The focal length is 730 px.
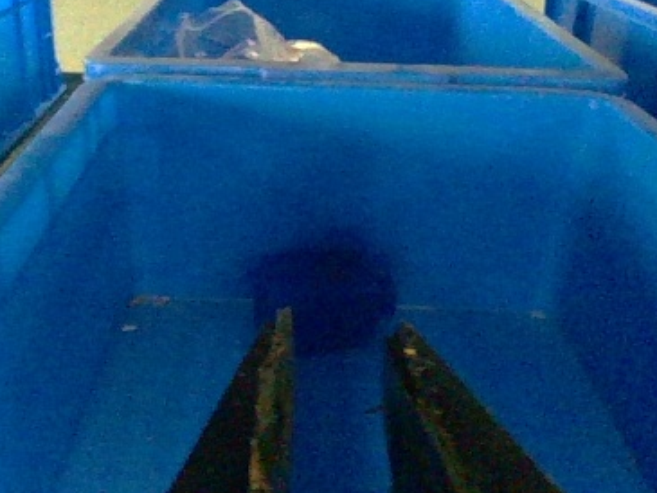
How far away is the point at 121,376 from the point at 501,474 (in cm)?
38.4

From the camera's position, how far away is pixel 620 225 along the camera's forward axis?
41.0 centimetres

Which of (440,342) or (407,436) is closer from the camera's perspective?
(407,436)

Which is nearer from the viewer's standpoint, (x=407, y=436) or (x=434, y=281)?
(x=407, y=436)

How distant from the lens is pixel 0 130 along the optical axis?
0.719 metres

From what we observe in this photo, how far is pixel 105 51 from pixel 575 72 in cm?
30.4

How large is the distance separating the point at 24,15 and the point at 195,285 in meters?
0.460

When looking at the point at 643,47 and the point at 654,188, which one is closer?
the point at 654,188

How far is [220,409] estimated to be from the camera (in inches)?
3.29

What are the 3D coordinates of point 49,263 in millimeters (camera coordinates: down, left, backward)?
(8, 127, -325)

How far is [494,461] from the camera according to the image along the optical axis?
0.246 feet

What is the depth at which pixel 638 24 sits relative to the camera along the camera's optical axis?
25.03 inches

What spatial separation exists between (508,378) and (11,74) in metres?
0.591

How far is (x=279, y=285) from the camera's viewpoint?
0.446m

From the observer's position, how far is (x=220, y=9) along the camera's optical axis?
69.5 cm

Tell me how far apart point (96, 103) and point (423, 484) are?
36.3 cm

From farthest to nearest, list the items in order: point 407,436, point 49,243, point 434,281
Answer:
point 434,281 > point 49,243 > point 407,436

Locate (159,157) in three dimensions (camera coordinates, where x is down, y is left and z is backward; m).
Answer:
(-0.057, 0.108, -0.453)

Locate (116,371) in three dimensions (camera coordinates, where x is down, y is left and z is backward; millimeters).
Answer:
(74, 127, -432)

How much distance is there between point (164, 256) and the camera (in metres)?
0.484

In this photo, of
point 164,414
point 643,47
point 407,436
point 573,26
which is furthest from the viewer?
point 573,26

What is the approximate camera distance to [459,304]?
0.501 meters

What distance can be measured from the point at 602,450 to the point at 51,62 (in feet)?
2.407
